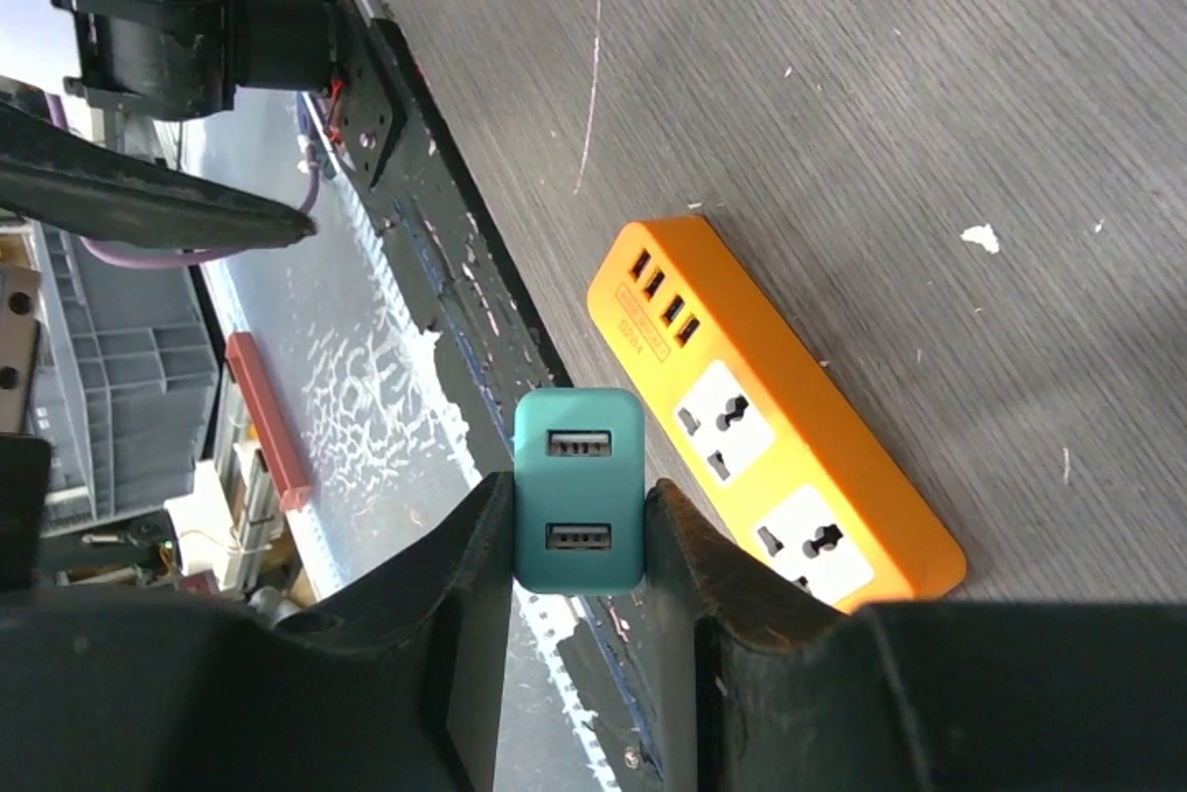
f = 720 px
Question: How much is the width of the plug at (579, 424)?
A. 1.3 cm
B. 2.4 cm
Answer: B. 2.4 cm

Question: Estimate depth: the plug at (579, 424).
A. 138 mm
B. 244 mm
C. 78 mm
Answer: A. 138 mm

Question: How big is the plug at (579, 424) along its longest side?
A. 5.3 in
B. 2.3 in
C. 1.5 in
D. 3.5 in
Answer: C. 1.5 in

